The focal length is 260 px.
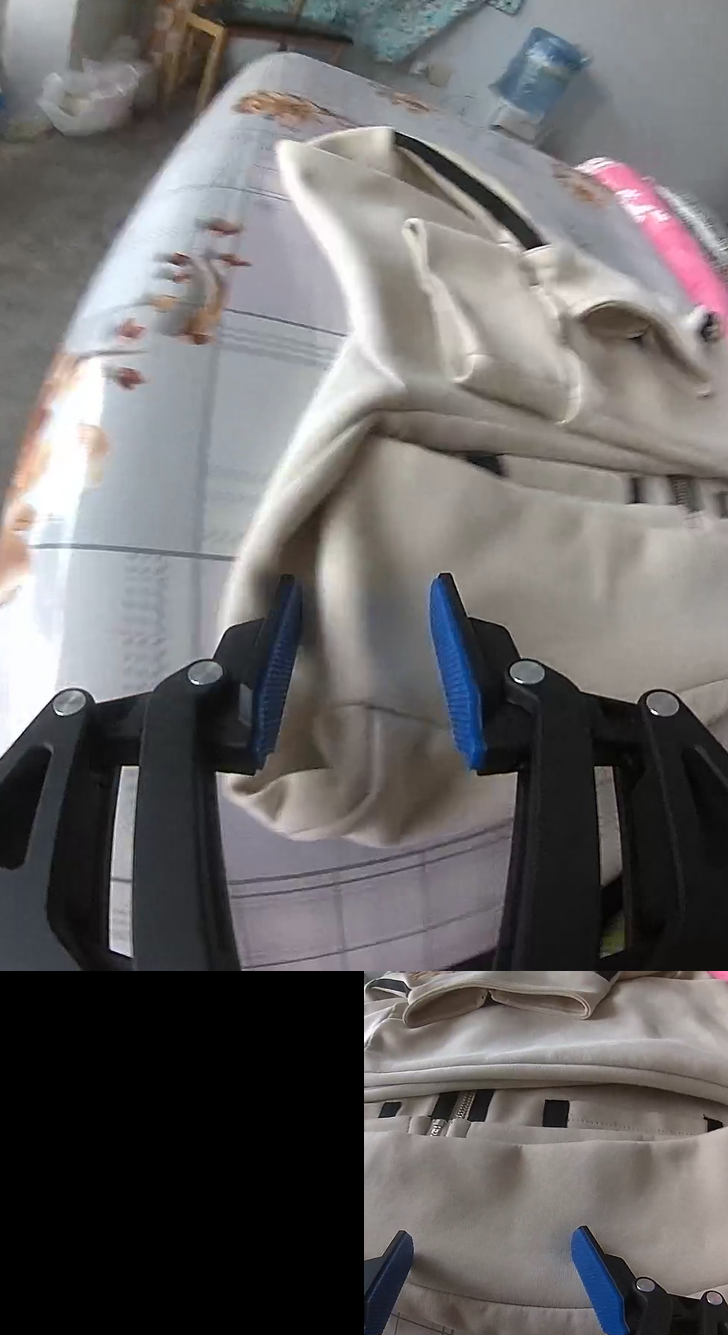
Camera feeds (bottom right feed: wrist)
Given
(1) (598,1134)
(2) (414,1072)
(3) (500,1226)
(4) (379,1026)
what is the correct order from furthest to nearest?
(4) (379,1026) > (2) (414,1072) > (1) (598,1134) > (3) (500,1226)

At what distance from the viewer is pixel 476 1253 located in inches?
4.74

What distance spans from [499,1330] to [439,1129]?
12.6 cm

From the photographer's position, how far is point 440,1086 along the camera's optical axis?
178 millimetres

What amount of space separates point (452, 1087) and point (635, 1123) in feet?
0.419

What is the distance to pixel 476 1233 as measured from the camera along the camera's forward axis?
0.125 m

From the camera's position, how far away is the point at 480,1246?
122 millimetres

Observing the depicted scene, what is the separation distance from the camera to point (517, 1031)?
199mm

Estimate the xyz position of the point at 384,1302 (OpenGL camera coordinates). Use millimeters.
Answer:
(-52, -51, -65)

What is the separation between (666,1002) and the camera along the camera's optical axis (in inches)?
7.86

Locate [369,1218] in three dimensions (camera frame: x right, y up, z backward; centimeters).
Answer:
(-10.7, -4.0, -13.2)

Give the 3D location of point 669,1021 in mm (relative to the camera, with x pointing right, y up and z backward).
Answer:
(111, 110, -188)

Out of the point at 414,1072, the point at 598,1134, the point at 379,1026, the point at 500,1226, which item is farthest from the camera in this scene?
the point at 379,1026

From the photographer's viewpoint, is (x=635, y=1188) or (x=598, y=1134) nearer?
(x=635, y=1188)

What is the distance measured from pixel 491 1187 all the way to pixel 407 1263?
0.194ft

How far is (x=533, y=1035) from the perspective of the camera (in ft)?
0.641

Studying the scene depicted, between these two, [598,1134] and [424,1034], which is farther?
[424,1034]

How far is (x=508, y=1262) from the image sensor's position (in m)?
0.118

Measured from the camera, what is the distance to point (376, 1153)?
0.490ft

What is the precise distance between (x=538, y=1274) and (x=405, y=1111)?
5.92 inches

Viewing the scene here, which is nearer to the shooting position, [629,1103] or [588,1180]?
[588,1180]

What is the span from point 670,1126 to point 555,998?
0.466 feet

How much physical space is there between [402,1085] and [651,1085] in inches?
7.08
